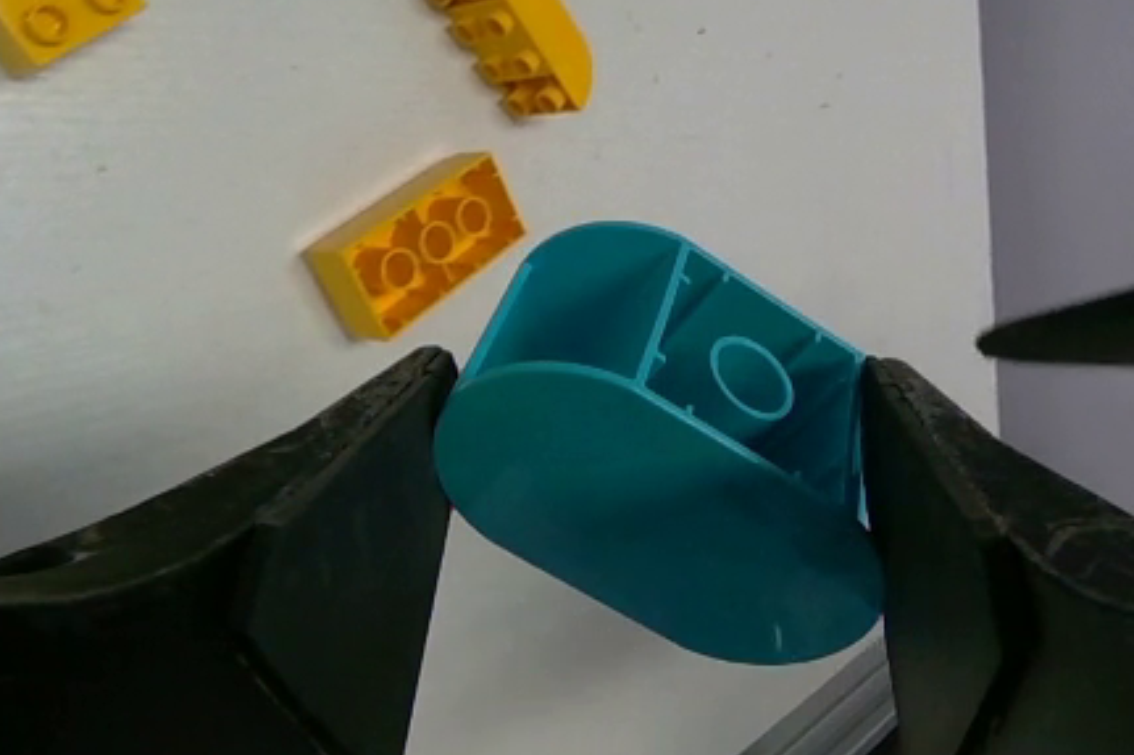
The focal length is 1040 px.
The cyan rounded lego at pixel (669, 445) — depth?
Roughly 12.2 centimetres.
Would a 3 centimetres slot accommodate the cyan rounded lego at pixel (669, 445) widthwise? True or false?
False
